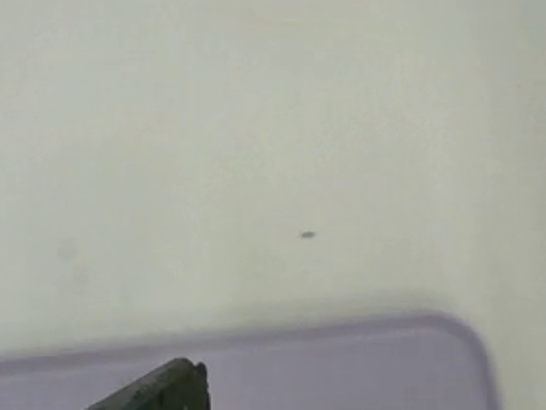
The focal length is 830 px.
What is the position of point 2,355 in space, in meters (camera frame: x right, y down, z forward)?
(-0.129, 0.075, 0.439)

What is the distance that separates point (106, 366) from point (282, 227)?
0.121 metres

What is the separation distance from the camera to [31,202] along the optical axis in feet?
1.579

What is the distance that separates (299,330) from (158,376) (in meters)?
0.321

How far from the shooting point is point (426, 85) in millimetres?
537

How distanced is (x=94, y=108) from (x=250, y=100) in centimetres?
8.8

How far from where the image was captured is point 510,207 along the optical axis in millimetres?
499

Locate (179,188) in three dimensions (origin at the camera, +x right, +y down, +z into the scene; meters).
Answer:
(-0.050, -0.008, 0.490)

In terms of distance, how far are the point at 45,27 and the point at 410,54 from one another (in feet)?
0.725

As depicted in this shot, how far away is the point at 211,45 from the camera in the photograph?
0.539 metres

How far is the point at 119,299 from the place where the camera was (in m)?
0.457

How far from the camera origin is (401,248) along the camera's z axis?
481 mm

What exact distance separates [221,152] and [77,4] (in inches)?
5.12

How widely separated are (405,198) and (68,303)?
0.195 meters

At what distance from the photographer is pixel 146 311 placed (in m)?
0.456

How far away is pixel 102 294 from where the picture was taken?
458mm

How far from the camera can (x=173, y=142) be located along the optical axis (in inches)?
19.85

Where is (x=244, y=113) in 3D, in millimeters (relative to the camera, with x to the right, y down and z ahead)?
(-14, -54, 516)
